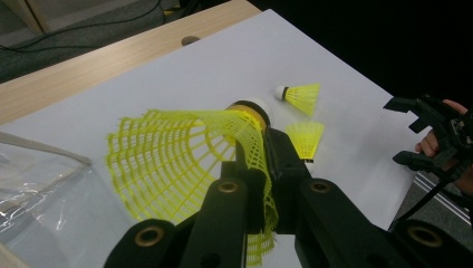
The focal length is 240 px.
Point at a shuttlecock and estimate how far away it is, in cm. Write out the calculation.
Location: (299, 95)
Edges: (276, 91), (315, 100)
Apparent size = sqrt((315 - 276)^2 + (100 - 91)^2) = 40 px
Actual size ≈ 7.5 cm
Depth = focal length * actual size / apparent size = 240 * 7.5 / 40 = 45.0 cm
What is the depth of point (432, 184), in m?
1.323
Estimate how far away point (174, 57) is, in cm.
47.7
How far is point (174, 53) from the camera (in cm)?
48.3
